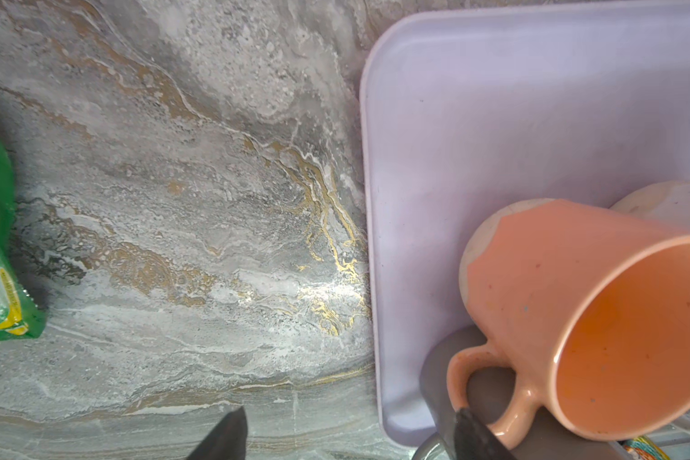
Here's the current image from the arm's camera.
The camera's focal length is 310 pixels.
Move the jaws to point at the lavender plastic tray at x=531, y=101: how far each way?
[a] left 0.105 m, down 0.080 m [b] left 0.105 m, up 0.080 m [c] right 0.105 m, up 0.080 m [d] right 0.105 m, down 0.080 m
[c] right 0.105 m, up 0.080 m
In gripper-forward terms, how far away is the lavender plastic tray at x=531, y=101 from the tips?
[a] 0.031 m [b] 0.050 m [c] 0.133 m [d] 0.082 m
[c] 0.133 m
